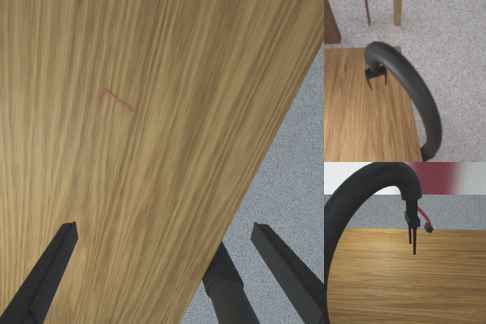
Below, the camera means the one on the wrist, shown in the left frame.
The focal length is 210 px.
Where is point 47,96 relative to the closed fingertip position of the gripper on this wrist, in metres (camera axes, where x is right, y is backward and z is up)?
(-0.187, -0.221, 0.137)

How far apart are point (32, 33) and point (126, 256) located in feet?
1.484

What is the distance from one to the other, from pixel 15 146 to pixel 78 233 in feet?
0.699

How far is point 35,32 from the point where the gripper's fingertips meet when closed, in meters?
0.344

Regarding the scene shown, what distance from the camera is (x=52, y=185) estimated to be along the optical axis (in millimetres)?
375

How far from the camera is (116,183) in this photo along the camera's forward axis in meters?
0.388

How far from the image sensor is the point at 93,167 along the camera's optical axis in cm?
37.1

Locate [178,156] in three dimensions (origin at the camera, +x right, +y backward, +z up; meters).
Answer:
(0.029, -0.380, 0.009)

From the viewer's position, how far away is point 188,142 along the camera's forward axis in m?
0.372

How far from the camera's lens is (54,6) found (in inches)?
10.83

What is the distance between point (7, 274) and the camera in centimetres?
44.7

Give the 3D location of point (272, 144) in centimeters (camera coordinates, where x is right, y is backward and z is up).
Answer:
(68.3, -134.4, 10.6)

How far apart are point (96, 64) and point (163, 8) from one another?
125 mm

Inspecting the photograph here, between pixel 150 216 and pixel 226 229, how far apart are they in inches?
6.55

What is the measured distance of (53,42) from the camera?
0.954 ft

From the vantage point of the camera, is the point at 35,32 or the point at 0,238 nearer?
the point at 35,32

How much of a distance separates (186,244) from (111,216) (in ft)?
0.586

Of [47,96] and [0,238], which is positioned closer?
[47,96]

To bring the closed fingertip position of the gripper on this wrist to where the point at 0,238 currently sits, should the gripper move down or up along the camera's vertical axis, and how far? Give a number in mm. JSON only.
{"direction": "down", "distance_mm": 133}

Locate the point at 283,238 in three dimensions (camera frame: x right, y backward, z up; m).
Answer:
(0.911, -1.649, -0.582)

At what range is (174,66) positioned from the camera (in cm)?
32.3

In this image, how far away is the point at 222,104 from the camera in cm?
35.3

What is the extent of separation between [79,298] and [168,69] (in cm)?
55.9
